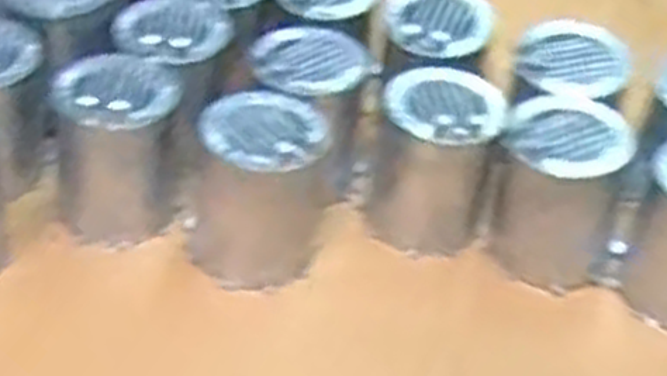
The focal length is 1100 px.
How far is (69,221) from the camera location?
804 millimetres

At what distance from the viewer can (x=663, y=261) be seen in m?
0.77

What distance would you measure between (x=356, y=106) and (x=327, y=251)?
12.3 centimetres

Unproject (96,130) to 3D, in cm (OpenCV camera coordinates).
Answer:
(-16.1, -3.9, 73.6)

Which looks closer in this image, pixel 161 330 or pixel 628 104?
pixel 161 330

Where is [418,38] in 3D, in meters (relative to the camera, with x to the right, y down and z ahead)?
(0.065, -0.114, 0.840)

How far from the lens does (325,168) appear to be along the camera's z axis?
82.8 cm

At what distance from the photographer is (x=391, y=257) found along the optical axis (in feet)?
2.71

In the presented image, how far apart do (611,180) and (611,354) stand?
124mm

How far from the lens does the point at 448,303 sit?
808 millimetres

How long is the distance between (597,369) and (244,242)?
0.26 metres

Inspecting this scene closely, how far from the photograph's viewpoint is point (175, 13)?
847mm

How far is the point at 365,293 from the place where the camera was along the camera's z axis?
2.628 ft

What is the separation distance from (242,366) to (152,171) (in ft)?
0.53

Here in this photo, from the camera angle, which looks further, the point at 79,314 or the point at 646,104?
the point at 646,104

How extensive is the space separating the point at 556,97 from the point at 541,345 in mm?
179

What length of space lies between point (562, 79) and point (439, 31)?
0.323 ft

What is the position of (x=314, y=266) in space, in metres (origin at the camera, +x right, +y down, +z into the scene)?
(-0.014, 0.057, 0.803)

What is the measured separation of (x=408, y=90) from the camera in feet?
2.61

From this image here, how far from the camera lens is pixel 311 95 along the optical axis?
775 mm
